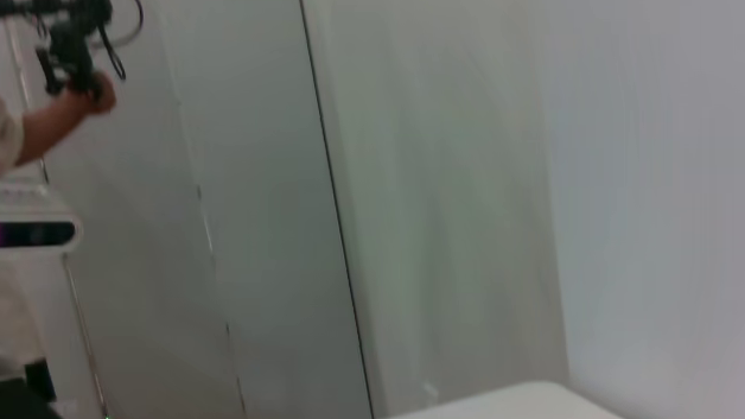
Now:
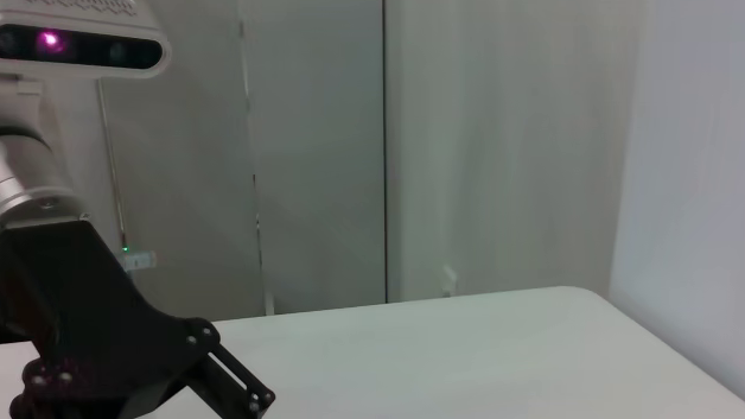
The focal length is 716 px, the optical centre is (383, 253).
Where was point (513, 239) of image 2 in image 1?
[477, 345]
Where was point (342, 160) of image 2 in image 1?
[308, 296]
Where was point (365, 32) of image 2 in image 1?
[313, 177]
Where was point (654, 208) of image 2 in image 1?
[587, 296]
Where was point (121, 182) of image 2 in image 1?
[96, 352]
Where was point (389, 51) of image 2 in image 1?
[337, 190]
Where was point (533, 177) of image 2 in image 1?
[484, 284]
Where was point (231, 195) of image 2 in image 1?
[206, 347]
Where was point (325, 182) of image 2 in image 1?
[295, 319]
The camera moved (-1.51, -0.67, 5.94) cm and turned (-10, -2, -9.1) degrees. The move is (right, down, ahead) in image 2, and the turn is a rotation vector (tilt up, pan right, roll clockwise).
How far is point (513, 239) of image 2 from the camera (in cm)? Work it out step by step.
Same point in image 1: (477, 345)
Lens distortion: small
Without the rotation = (477, 345) rotated by (10, 2, 9.1) degrees = (496, 236)
Shift in x = 496 - 513 = -17 px
Pixels from centre = 496 - 383 = 113 px
Depth = (focal length * move right - pixels from centre * move ahead) / shift = (716 * (-1.51) - 113 * 5.94) / (-17) = (-1081.16 - 671.22) / (-17) = -1752.38 / (-17) = 103.1 cm
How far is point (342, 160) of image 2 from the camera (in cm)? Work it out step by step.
Same point in image 1: (308, 296)
Lens distortion: small
Without the rotation = (308, 296) rotated by (10, 2, 9.1) degrees = (337, 161)
Shift in x = 337 - 342 = -5 px, too small to triangulate
Depth by eye ~ 157.2 cm
